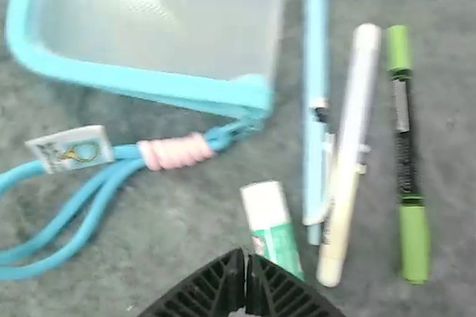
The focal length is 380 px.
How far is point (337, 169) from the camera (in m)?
0.203
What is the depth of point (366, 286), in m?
0.206
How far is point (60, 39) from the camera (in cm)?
19.6
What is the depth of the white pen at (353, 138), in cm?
20.6
